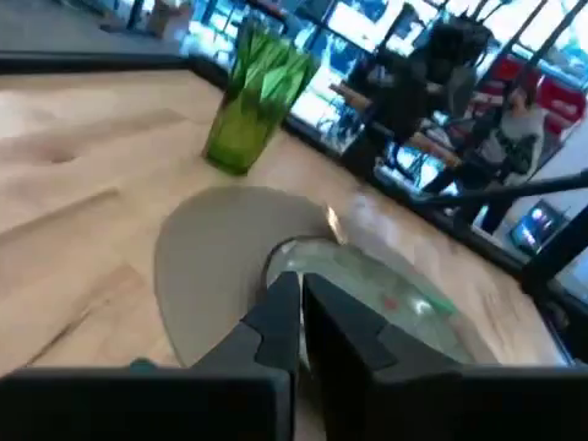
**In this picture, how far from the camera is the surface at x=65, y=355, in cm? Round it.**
21

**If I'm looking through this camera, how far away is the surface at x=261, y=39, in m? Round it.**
0.41

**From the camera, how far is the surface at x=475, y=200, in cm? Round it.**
70

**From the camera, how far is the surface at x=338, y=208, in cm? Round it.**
57

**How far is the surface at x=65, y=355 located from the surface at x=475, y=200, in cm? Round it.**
66

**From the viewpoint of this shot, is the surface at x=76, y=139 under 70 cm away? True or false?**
true

